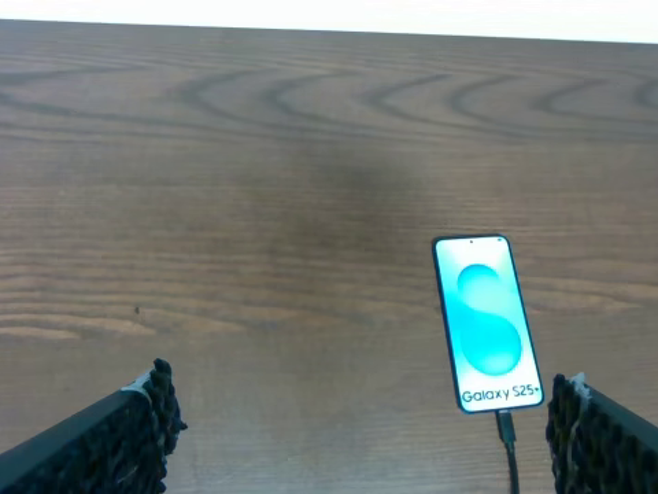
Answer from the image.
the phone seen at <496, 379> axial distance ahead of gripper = 22.0 cm
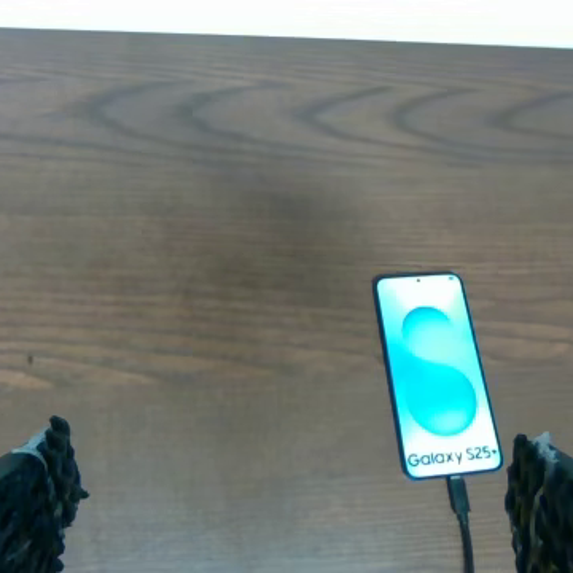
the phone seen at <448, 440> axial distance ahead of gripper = 22.0 cm
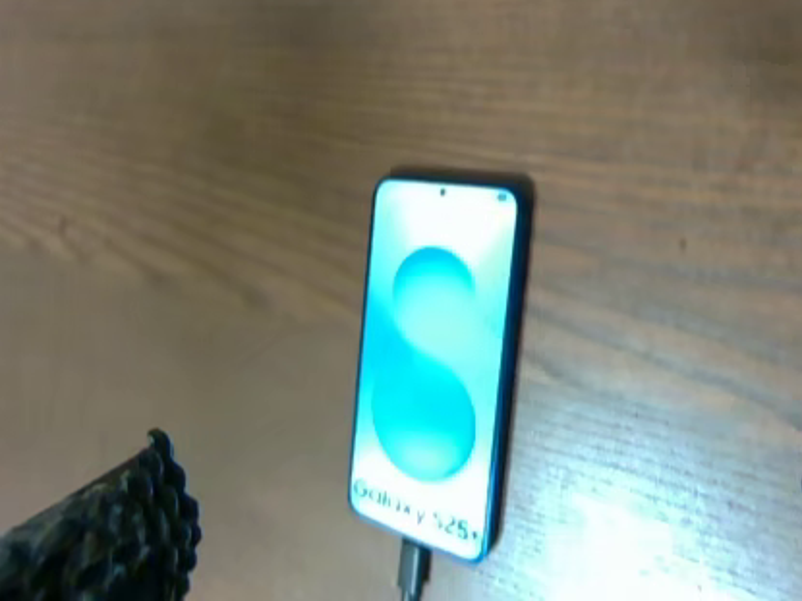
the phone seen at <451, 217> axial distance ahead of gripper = 17.2 cm
